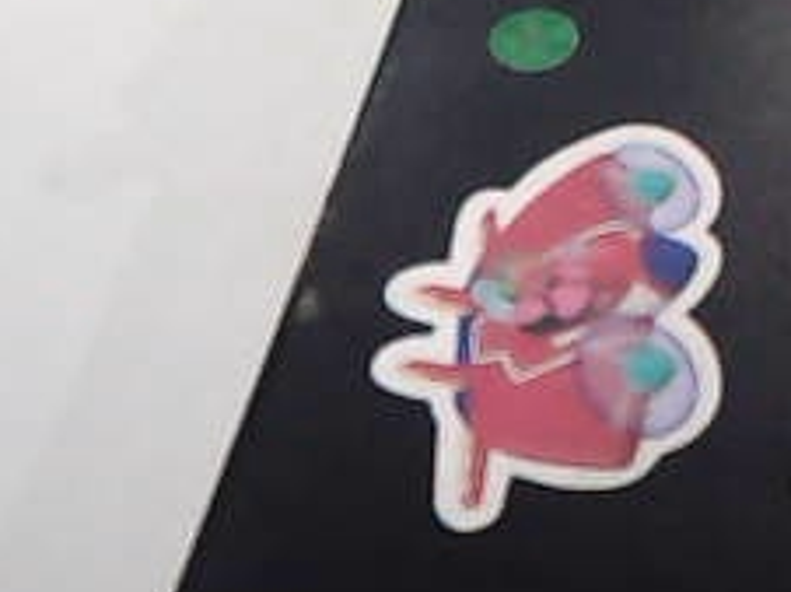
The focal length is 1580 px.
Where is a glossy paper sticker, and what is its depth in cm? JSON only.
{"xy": [561, 366], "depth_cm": 15.4}
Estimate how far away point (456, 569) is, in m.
0.139
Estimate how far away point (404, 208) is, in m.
0.166
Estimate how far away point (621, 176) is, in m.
0.170
